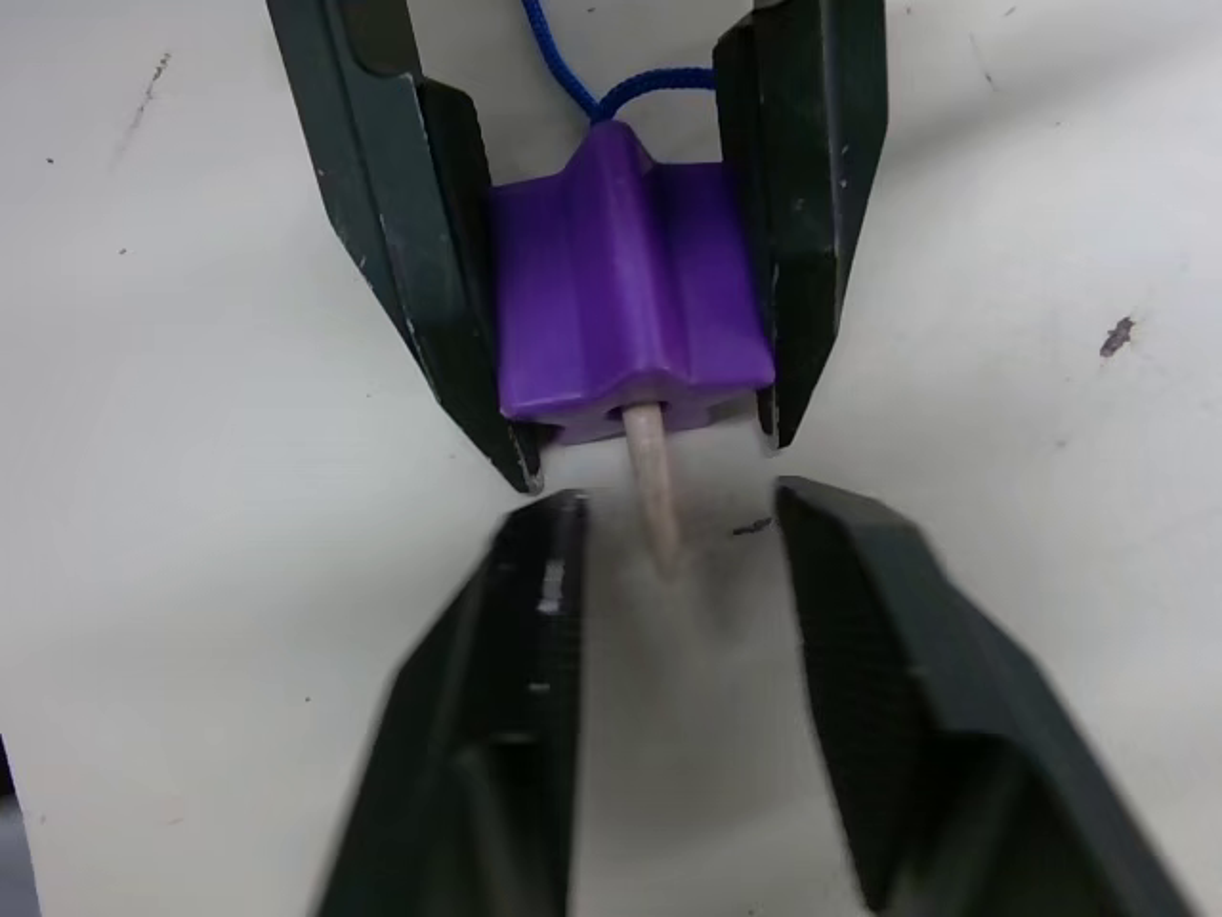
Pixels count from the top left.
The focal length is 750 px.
Input: gripper aperture needed for the purple block? Tell me briefly.
Output: Best guess: 3.0 cm.
Input: Guess how far the purple block is from the lens. Tell me briefly.
Output: The camera is 8.2 cm from the purple block.
